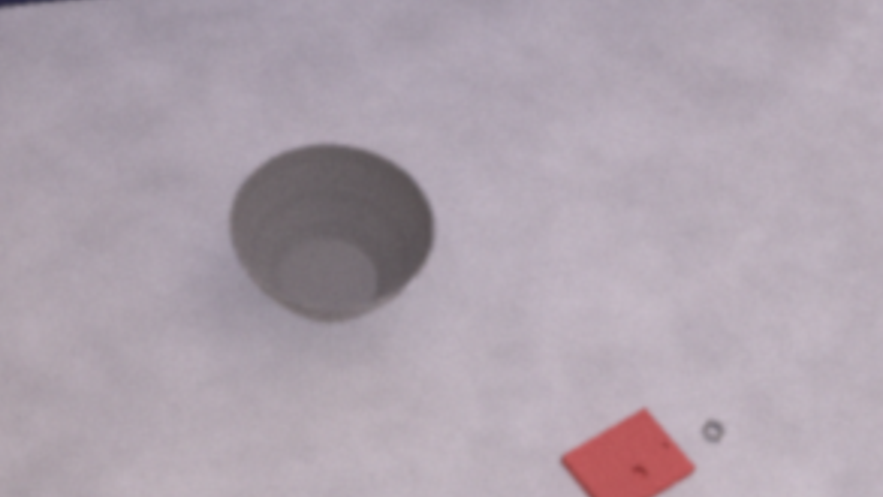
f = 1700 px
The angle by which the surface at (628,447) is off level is 0 deg.
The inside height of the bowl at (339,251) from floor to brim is 62 mm.
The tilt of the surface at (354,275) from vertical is 90 deg.
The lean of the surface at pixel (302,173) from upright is 23 deg.
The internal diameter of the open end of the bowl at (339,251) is 127 mm.
